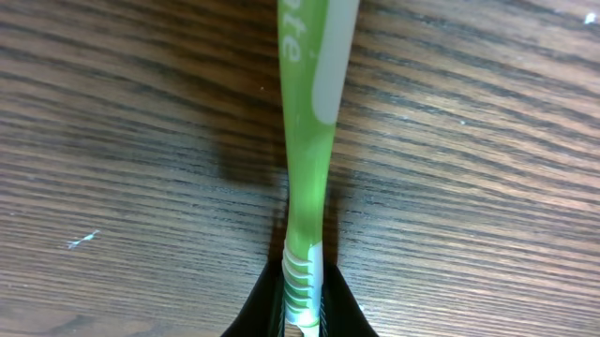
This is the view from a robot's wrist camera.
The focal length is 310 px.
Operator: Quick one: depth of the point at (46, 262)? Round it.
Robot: approx. 10 centimeters
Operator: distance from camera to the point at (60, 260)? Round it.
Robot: approx. 10 centimeters
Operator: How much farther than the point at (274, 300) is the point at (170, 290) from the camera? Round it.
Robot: approx. 4 centimeters
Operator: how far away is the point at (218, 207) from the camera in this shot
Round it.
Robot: approx. 8 centimeters
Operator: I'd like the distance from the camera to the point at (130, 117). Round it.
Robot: approx. 7 centimeters
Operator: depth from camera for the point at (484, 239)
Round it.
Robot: approx. 8 centimeters
